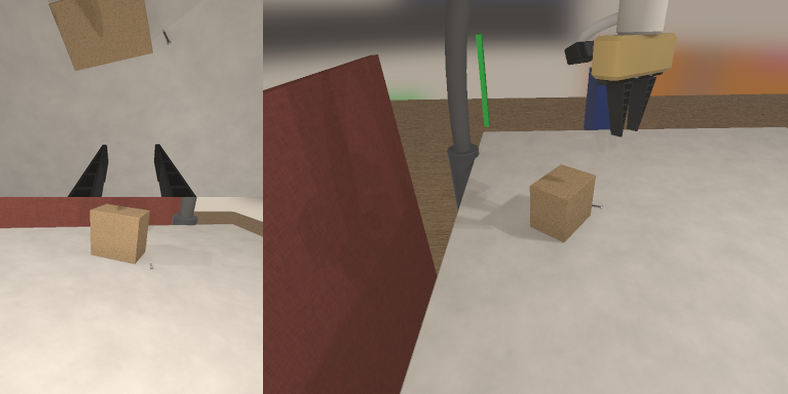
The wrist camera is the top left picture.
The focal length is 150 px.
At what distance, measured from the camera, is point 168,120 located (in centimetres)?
34.2

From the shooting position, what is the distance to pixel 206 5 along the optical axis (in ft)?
0.801

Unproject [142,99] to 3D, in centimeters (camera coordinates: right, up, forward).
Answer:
(2.4, -0.2, 32.0)

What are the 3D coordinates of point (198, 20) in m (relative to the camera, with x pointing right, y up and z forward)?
(0.113, 0.131, 0.253)

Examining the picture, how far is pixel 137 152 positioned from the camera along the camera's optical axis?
15.23 inches

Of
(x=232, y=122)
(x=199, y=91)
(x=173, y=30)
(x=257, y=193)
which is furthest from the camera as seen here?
(x=257, y=193)

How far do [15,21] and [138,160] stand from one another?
1.289ft

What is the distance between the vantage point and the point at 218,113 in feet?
1.086

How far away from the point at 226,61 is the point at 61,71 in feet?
1.030

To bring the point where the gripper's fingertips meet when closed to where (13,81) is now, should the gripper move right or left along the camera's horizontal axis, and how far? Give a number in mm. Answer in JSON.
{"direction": "left", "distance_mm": 239}

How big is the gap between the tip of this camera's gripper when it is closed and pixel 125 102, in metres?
0.211

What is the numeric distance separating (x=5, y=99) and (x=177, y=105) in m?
0.370

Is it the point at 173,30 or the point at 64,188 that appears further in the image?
the point at 64,188

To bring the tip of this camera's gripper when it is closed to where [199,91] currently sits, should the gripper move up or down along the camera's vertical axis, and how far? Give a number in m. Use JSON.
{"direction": "up", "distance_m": 0.058}

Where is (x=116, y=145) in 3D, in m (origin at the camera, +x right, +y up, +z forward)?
(-0.038, -0.117, 0.379)

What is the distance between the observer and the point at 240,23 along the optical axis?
0.254m

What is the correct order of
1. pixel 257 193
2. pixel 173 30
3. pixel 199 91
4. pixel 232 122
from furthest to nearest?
pixel 257 193, pixel 232 122, pixel 199 91, pixel 173 30

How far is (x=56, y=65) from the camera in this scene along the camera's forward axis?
0.293m

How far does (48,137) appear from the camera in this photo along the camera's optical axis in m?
0.373

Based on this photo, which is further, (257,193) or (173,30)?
(257,193)

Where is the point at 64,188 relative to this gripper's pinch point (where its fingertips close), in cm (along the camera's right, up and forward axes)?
(-20.3, -23.0, 34.2)

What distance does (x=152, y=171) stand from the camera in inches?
16.43

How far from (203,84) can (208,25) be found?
10.8 centimetres

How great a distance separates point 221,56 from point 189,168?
29.8 cm

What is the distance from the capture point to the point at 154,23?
0.844ft

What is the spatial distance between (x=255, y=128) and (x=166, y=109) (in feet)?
0.696

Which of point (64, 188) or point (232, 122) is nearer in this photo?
point (232, 122)
